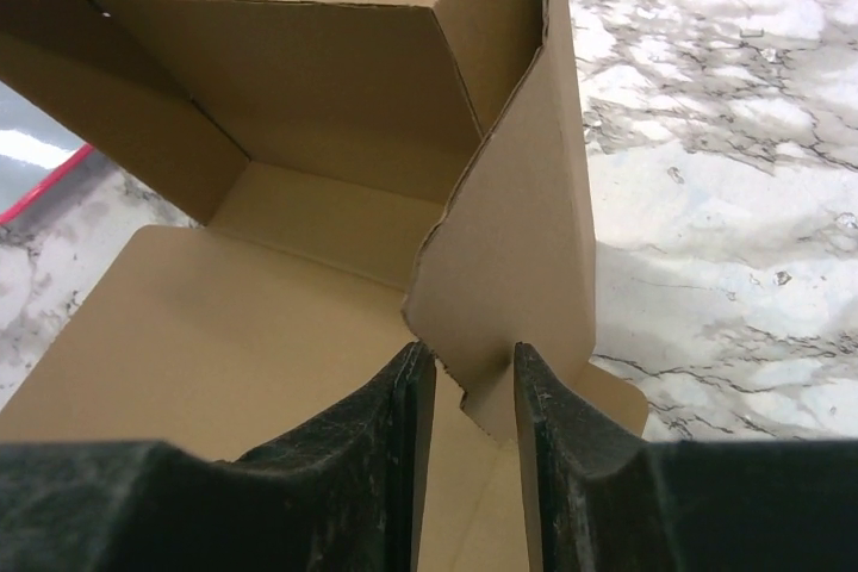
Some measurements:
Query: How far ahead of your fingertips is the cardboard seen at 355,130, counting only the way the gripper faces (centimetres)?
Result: 14.5 cm or so.
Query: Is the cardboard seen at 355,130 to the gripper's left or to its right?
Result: Left.
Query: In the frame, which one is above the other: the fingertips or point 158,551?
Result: In the frame, the fingertips are above point 158,551.
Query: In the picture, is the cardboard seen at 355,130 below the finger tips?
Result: No.
